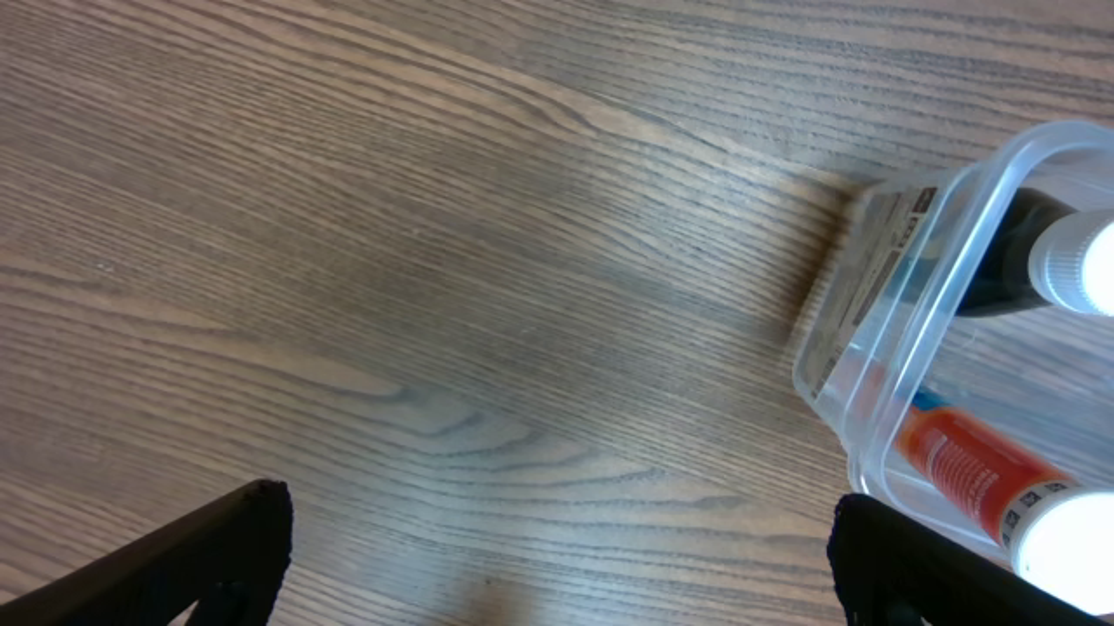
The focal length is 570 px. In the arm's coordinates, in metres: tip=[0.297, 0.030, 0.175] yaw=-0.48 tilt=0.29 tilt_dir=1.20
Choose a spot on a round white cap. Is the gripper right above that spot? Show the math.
Round white cap: at (1073, 249)
Spot straight below the gripper: (568, 320)
Error right in the image ≈ 0.142 m
Error up in the image ≈ 0.042 m
Image right, in the arm's axes = (cos(yaw), sin(yaw)) = (cos(-0.48), sin(-0.48)) = (0.887, -0.462)
Image up, in the arm's axes = (-sin(yaw), cos(yaw)) = (0.462, 0.887)
Move = error right * image right + error up * image up = 0.142 * (0.887, -0.462) + 0.042 * (0.462, 0.887) = (0.145, -0.028) m
New position = tip + move = (0.297, 0.030) + (0.145, -0.028) = (0.442, 0.002) m
Distance to move = sqrt(0.145^2 + (-0.028)^2) = 0.148 m
Lined up (within 0.02 m)? 0.148 >= 0.02, so no
